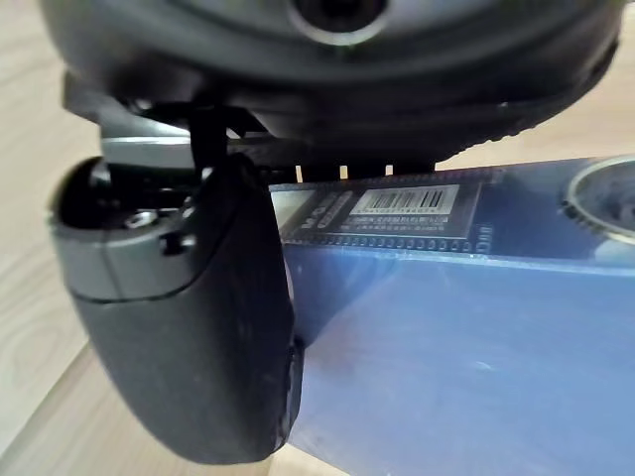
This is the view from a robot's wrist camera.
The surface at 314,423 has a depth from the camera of 128 mm.
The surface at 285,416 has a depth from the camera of 81 mm.
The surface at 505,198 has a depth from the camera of 71 mm.
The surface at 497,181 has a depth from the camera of 77 mm.
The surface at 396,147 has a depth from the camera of 73 mm.
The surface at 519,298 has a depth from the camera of 62 mm.
